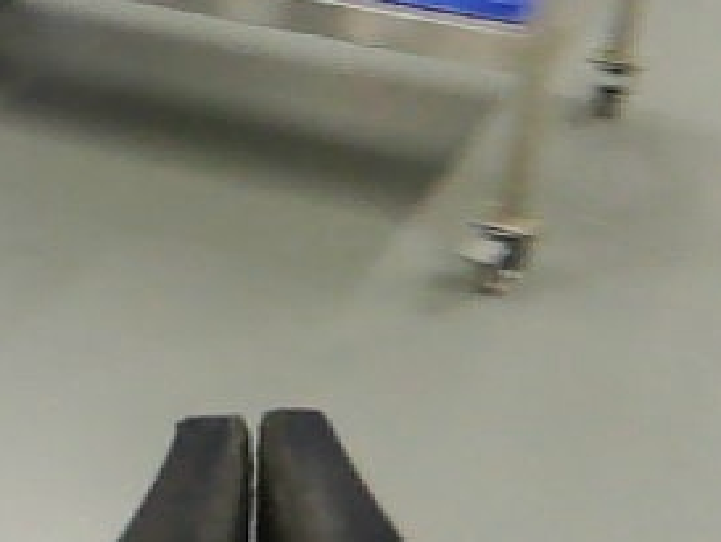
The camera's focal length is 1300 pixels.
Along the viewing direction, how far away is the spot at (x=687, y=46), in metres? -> It's about 2.982 metres away.
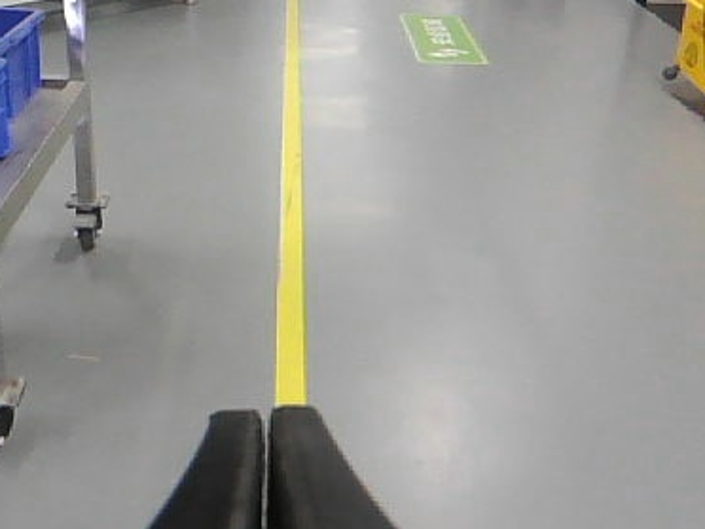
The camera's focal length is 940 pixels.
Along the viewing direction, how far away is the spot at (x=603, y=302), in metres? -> It's about 2.102 metres away.
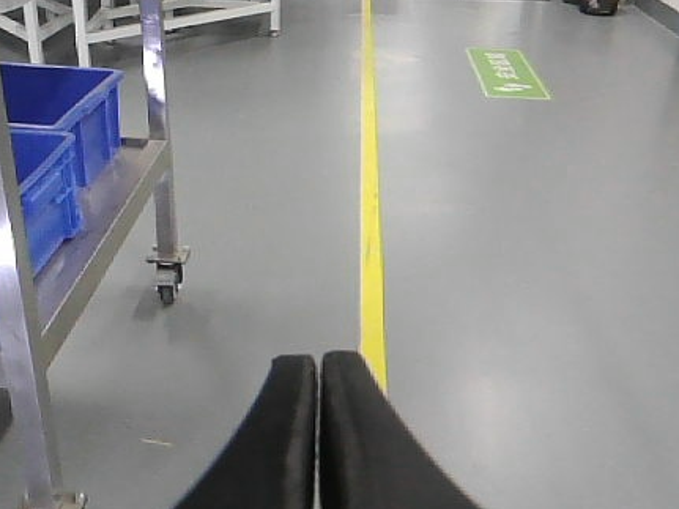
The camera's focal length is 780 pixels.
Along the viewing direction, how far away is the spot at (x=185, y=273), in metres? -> It's about 1.842 metres away.
